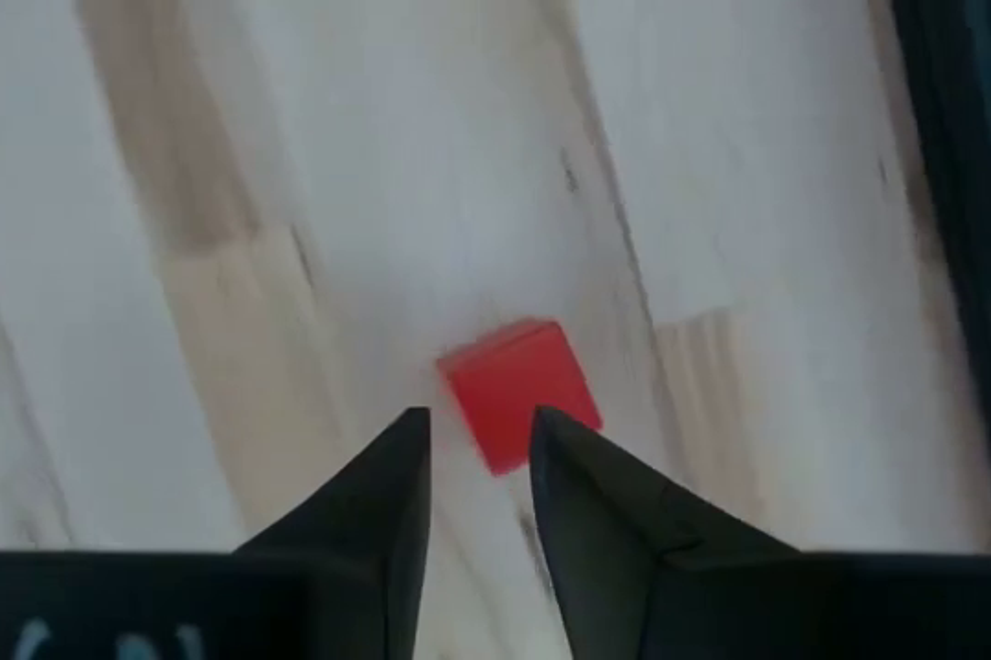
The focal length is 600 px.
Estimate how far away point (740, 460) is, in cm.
18.2
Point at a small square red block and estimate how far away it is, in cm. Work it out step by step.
Position in the image: (519, 392)
Edges: (466, 419), (578, 365)
Span in pixels = √((578 − 466)² + (419 − 365)²) = 124 px
Actual span ≈ 3.1 cm
Distance = focal length × actual span / span in pixels = 600 × 3.1 / 124 = 15.0 cm
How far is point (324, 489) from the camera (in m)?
0.071
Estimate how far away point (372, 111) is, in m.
0.169
